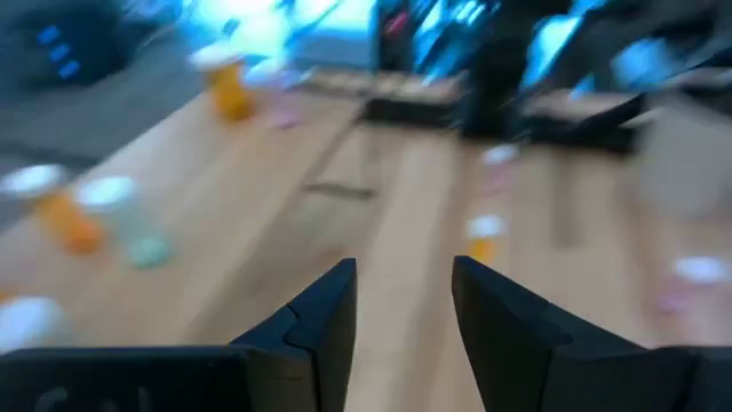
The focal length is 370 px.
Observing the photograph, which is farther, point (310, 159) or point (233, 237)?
point (310, 159)

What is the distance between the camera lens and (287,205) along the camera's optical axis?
293mm

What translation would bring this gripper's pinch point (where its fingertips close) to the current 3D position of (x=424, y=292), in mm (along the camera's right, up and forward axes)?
(50, -71, 293)

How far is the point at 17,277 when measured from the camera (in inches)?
9.68

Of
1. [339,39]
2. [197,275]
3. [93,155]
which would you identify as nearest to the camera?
[197,275]

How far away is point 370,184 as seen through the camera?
53.8 centimetres

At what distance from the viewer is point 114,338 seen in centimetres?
21.2

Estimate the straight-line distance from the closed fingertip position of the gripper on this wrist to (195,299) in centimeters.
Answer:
17.4

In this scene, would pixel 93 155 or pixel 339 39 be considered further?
pixel 339 39

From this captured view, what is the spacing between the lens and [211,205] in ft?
0.97

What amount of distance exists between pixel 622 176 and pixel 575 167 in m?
0.06

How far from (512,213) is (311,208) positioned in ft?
0.88

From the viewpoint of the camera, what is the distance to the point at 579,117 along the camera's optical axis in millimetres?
626

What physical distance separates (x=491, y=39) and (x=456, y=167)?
0.608ft

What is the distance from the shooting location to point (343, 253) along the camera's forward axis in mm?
445

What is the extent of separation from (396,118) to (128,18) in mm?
3578

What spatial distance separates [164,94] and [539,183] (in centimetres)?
281.1

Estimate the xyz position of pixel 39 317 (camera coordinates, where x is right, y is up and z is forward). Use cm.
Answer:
(-14.0, -4.6, 15.5)

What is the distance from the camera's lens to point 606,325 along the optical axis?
0.37m

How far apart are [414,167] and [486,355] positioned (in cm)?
49.3

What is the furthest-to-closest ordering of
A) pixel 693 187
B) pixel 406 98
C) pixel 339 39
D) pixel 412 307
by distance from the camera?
pixel 339 39
pixel 406 98
pixel 693 187
pixel 412 307

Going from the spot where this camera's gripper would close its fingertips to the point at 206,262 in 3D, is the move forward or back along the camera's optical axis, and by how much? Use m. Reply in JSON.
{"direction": "forward", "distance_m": 0.142}

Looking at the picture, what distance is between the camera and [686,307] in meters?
0.38

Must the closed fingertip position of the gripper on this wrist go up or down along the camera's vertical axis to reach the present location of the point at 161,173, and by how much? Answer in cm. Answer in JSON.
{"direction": "up", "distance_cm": 5.1}

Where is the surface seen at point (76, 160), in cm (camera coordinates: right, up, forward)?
(-163.8, 27.1, 204.2)

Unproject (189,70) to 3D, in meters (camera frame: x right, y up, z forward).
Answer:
(-1.435, 1.105, 2.922)

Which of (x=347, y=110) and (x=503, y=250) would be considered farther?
(x=503, y=250)
